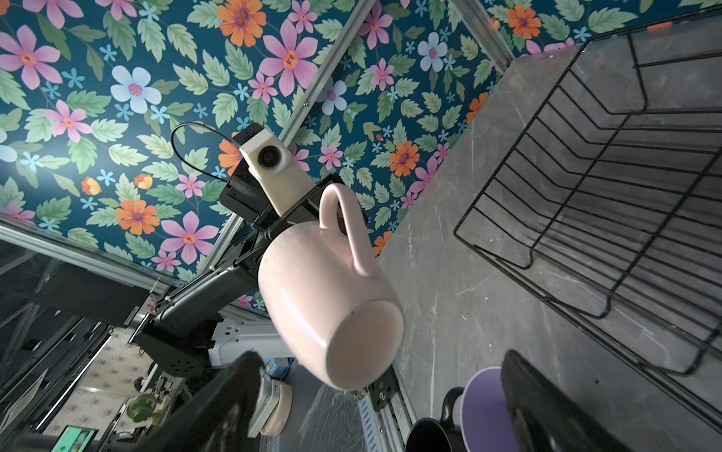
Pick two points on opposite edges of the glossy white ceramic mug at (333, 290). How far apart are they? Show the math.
Actual span ≈ 7.7 cm
Endpoints: (271, 317), (381, 271)
Apparent span = √((381 − 271)² + (317 − 271)²) = 119 px
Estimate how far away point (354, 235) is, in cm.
15.9
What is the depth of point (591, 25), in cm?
50.5
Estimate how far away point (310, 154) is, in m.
0.703
